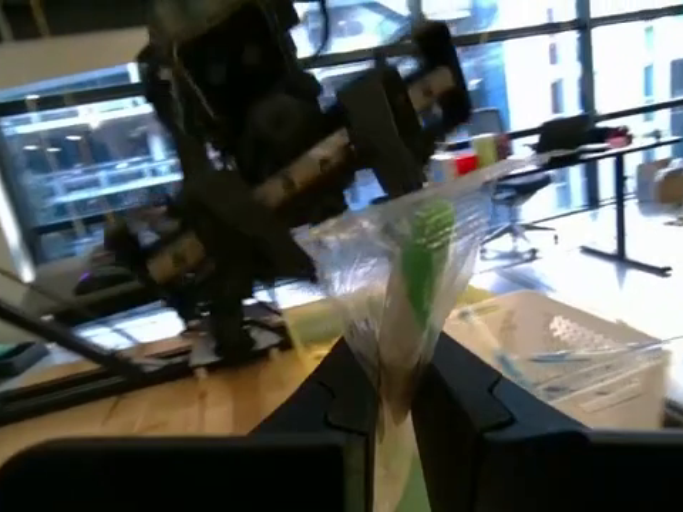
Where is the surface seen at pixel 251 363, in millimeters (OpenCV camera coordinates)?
(-130, 155, 670)

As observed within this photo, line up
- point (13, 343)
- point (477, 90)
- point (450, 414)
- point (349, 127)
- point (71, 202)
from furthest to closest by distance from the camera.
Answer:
point (477, 90) → point (71, 202) → point (13, 343) → point (349, 127) → point (450, 414)

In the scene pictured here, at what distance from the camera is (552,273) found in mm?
3032

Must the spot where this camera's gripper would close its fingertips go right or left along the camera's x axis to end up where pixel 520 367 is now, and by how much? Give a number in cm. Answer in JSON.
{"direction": "right", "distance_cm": 16.0}

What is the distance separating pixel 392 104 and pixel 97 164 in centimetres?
352.7

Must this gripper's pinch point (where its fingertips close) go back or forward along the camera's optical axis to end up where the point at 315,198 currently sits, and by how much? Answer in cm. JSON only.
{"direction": "forward", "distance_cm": 11.0}

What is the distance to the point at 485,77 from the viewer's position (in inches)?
146.84

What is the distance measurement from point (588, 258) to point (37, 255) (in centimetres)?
388.3

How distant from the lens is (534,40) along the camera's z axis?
3.74m

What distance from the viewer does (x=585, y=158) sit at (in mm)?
2513

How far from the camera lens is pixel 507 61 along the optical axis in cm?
374.3

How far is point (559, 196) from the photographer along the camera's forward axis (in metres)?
3.99

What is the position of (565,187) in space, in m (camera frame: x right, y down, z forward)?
(1.958, -0.603, 3.973)

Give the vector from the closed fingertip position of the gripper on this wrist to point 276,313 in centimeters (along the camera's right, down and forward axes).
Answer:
(-11.6, 7.4, 63.2)

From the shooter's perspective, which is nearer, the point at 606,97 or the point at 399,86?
the point at 399,86

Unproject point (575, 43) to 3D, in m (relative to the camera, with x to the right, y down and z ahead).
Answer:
(1.961, -1.783, 3.792)

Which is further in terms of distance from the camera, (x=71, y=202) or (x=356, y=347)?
(x=71, y=202)

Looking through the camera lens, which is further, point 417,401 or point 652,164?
point 652,164

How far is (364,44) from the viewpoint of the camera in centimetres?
349.0

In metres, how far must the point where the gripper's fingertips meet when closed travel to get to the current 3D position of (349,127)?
0.12

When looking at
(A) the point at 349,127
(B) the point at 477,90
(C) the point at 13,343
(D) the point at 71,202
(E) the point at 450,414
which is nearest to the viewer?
(E) the point at 450,414

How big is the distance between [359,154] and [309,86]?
4.1cm

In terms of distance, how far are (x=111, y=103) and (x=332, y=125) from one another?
11.441 feet

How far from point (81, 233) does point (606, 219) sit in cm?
414.9

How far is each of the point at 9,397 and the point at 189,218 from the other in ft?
2.14

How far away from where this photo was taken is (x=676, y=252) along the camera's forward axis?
294.0 cm

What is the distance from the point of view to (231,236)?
0.20 meters
